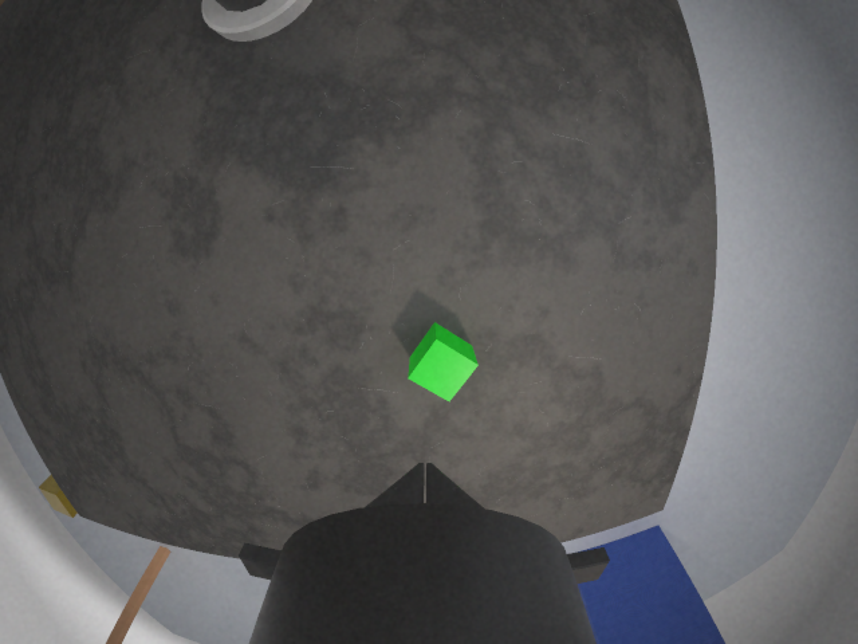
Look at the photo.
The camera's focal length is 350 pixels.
I want to know how far the spot at pixel (x=653, y=360) is from the camera. Give it in centimetres. Answer in JSON.
Answer: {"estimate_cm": 25.7}
Guess how far the spot at pixel (x=107, y=336) is from the lens. Give it in centimetres. Answer in JSON.
Answer: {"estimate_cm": 24.3}
Which direction and how far sideways to align the fingertips with the block in centimetres? Answer in JSON. Count left as positive.
Answer: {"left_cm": -0.9}
Please tell me how far I should go up or down in the gripper frame to center on the spot at pixel (x=254, y=172). Give it in centimetres. Answer in JSON. Use signs: + is up.
Answer: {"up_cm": 12.4}
How far does the spot at pixel (x=254, y=172) sit to either side of the jaws in centimetres? Answer in JSON. Positive means left.
Answer: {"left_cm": 11.9}
Figure out whether the spot at pixel (x=107, y=336) lies left or right of the hand. Answer in JSON.
Answer: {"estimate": "left"}
